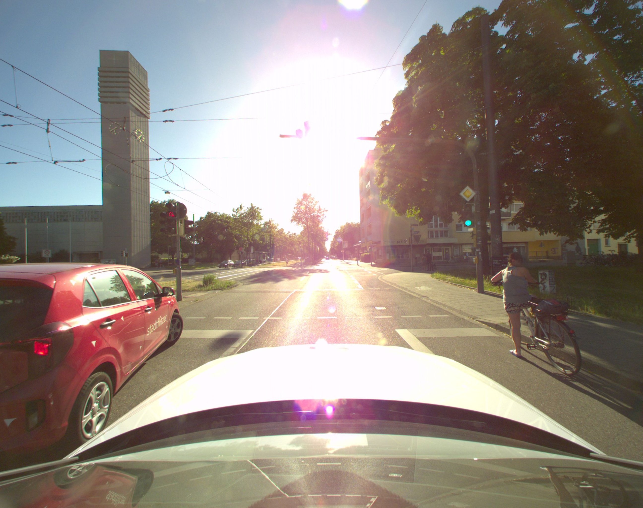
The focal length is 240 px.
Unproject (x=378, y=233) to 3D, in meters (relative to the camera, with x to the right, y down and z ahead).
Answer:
(8.73, -3.20, 39.98)

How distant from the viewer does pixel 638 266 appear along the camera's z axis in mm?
11768

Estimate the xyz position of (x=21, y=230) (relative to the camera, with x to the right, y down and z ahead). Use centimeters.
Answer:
(-7148, -523, 5646)

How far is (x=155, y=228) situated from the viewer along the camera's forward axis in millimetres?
57834

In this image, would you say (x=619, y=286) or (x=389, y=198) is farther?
(x=389, y=198)

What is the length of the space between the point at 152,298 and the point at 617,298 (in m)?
10.4

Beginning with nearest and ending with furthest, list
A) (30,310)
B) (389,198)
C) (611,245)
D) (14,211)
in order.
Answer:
(30,310) < (389,198) < (611,245) < (14,211)

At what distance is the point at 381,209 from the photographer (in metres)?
39.0

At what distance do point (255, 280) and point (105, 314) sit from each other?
46.0 ft

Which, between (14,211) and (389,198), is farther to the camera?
(14,211)

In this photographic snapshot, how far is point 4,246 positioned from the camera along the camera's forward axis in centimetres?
4906

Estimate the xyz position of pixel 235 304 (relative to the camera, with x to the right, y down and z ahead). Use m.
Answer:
(-2.91, 1.65, 7.70)

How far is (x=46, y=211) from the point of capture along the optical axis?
186 feet

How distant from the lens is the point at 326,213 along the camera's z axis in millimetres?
49569

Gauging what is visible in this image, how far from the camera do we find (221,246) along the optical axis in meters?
68.4

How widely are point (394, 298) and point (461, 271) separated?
997 cm

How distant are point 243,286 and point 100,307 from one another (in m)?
10.4

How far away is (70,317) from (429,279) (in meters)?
13.1

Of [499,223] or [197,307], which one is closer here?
[197,307]

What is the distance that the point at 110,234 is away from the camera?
4355cm

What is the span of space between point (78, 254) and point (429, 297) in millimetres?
78125

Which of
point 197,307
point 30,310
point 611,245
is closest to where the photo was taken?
point 30,310

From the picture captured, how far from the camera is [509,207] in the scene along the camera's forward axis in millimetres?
18111
